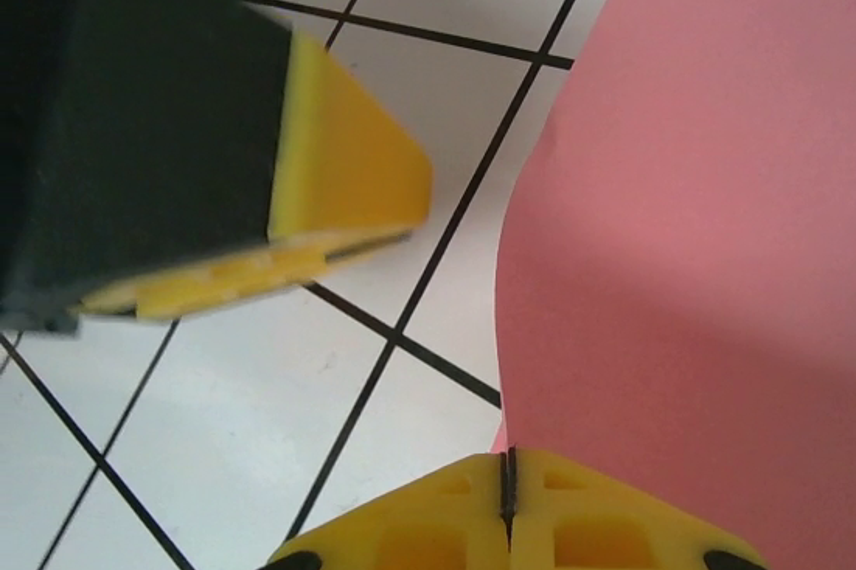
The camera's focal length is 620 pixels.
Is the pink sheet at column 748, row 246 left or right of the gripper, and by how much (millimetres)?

Around 59 mm to the right.

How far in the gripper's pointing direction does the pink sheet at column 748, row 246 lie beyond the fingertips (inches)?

2.7 in along the approach axis.

